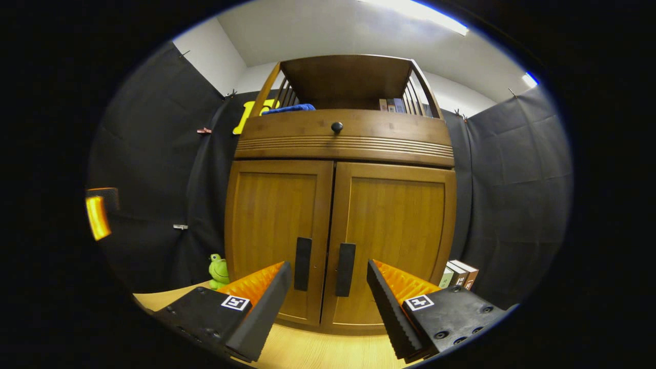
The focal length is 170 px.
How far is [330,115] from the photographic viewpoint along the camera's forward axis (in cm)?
37.9

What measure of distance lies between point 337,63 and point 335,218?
0.763 meters

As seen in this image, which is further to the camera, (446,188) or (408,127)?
(408,127)

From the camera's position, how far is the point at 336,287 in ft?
0.912

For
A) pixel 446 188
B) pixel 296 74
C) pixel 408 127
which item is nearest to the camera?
pixel 446 188

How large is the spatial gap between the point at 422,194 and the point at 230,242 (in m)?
0.484

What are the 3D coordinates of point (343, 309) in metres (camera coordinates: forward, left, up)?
(0.303, -0.036, -0.341)

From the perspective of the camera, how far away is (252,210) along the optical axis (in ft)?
1.198

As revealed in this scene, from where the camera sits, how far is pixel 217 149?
88.4 centimetres

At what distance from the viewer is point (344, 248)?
0.992ft

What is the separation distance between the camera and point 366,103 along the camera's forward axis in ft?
2.598

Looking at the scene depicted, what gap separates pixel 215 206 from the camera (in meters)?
0.850

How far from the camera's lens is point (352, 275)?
1.021 ft

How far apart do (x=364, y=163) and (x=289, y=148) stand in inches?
6.99

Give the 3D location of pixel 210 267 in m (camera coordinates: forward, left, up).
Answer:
(0.427, 0.443, -0.334)

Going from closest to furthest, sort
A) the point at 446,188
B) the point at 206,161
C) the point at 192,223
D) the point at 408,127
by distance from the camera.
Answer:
the point at 446,188 → the point at 408,127 → the point at 192,223 → the point at 206,161

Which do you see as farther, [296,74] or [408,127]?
[296,74]

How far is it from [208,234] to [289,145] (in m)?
0.923

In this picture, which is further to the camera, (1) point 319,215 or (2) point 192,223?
(2) point 192,223

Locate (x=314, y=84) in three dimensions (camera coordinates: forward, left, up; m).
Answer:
(0.719, 0.079, 0.634)

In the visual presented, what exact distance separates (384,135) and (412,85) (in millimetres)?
466

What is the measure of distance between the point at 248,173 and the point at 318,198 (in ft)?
0.646

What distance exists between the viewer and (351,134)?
357 mm
